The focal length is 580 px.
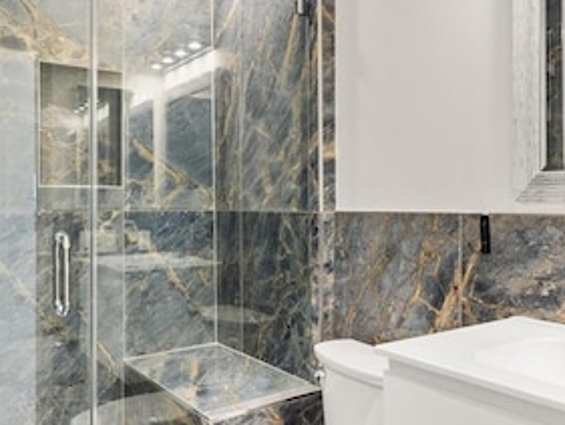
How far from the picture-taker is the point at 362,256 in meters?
2.10

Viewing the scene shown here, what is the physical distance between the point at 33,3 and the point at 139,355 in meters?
1.48

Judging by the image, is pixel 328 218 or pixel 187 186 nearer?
pixel 328 218

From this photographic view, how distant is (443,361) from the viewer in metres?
1.19

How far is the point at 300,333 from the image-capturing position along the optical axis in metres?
2.29

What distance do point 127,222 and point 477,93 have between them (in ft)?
5.39

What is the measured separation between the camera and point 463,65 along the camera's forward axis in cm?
171

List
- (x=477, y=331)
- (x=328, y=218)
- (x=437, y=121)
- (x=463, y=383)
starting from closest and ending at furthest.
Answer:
(x=463, y=383)
(x=477, y=331)
(x=437, y=121)
(x=328, y=218)

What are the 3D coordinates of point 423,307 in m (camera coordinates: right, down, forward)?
(0.46, 0.31, 1.83)

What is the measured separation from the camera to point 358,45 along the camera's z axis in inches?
84.1

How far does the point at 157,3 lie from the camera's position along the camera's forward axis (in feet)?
9.10

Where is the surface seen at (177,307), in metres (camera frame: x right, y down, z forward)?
(-0.48, 0.45, 2.82)

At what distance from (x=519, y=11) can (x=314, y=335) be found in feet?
4.34

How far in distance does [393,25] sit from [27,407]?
1.97 meters

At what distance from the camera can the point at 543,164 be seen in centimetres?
146

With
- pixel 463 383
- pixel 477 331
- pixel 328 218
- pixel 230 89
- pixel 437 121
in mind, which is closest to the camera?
pixel 463 383

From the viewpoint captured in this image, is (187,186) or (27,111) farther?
(187,186)

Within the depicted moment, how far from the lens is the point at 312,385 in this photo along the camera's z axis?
219 centimetres

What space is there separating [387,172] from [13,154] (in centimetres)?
142

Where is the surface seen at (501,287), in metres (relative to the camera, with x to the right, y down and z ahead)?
(0.63, 0.21, 1.59)

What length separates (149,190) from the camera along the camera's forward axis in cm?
274

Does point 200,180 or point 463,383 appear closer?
point 463,383

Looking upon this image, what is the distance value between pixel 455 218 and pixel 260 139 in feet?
3.72
